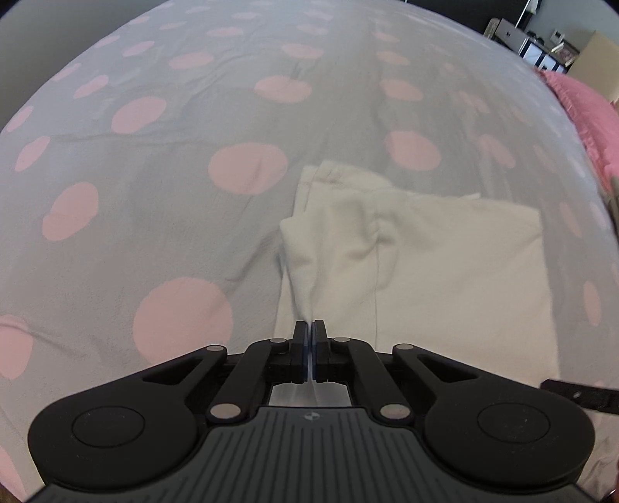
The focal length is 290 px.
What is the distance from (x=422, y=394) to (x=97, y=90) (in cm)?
52.5

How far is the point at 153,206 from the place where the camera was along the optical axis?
22.2cm

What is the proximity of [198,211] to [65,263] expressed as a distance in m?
0.14

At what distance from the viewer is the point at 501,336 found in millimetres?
193

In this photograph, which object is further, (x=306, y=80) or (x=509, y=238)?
(x=306, y=80)

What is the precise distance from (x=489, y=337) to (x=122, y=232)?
12.34 inches

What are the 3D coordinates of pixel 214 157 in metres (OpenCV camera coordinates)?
(-0.093, -0.097, 0.255)

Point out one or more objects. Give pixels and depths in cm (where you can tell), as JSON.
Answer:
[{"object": "pink blanket", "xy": [587, 112]}, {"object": "grey bed cover", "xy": [155, 201], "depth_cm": 22.5}]

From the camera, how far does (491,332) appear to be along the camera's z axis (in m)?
0.19

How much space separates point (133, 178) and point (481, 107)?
1.862 feet

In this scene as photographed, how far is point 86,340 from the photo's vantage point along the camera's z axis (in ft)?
0.54

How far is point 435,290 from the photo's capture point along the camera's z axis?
0.20 metres

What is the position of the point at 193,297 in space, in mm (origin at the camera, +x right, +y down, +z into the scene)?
(-85, 28, 195)

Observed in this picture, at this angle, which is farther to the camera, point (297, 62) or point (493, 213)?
point (297, 62)

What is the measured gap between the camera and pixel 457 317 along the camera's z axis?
0.19 m

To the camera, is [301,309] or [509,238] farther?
[509,238]

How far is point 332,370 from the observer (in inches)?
3.93

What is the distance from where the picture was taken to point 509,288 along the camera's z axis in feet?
0.68
